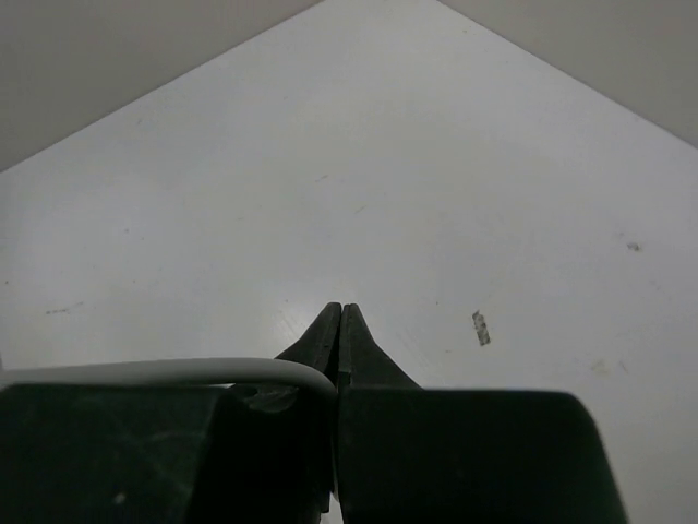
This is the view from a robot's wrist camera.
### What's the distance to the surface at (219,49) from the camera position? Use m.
Maybe 0.628 metres.

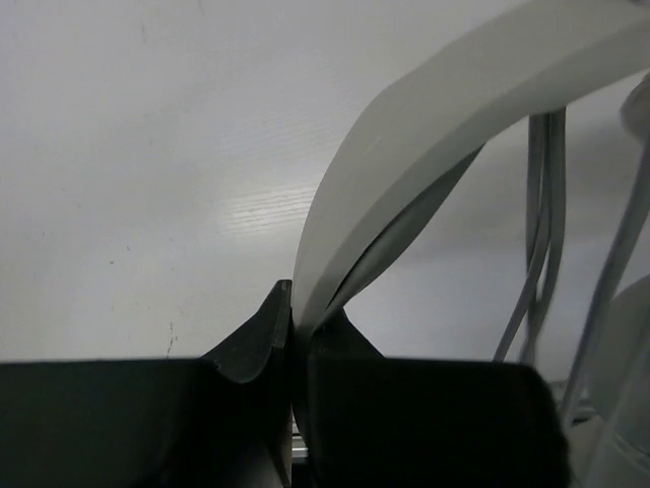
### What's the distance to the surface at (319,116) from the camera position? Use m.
Maybe 0.348 metres.

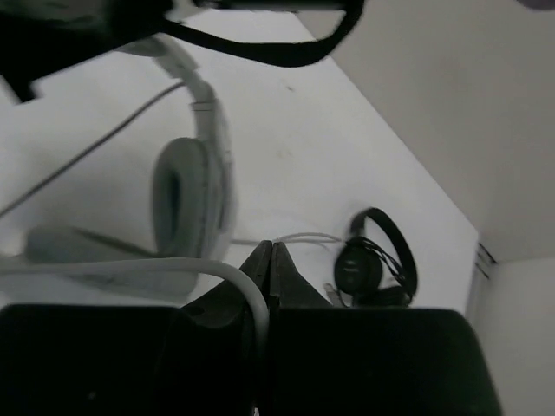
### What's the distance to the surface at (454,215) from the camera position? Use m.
Maybe 0.721 metres.

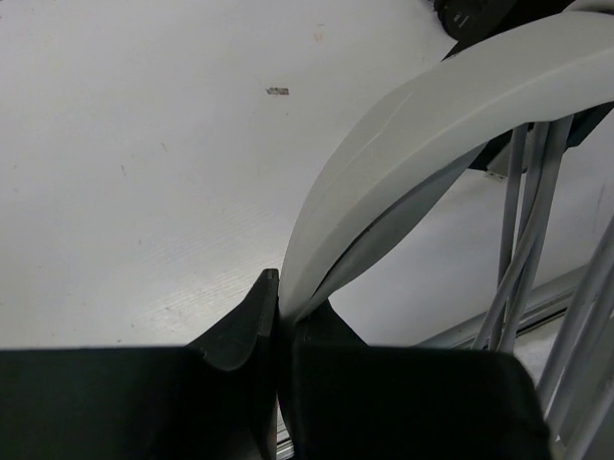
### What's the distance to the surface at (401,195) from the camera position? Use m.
Maybe 0.080 metres.

